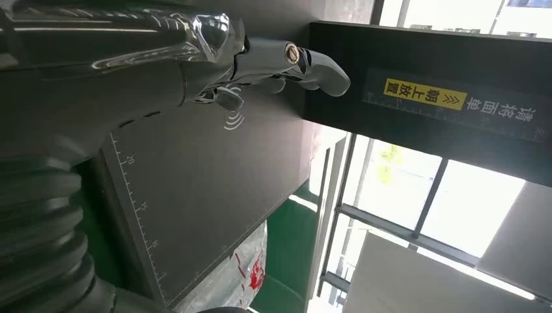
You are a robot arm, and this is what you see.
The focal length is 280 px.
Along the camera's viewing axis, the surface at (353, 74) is 0.276 m out.
